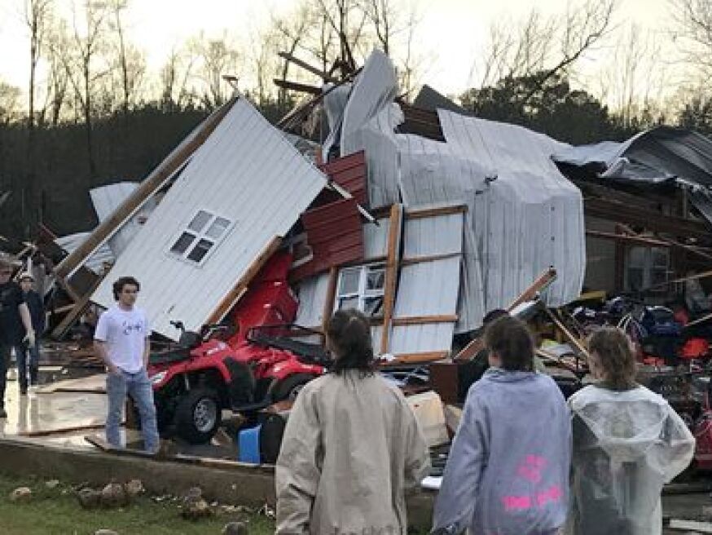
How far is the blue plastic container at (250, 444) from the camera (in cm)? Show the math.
Edges: (253, 426), (253, 464)
Actual size ≈ 34.9 cm
Apparent size = 464 − 426 = 38 px
Focal length ≈ 960 px
Depth = focal length × actual size / apparent size = 960 × 34.9 / 38 = 881.7 cm
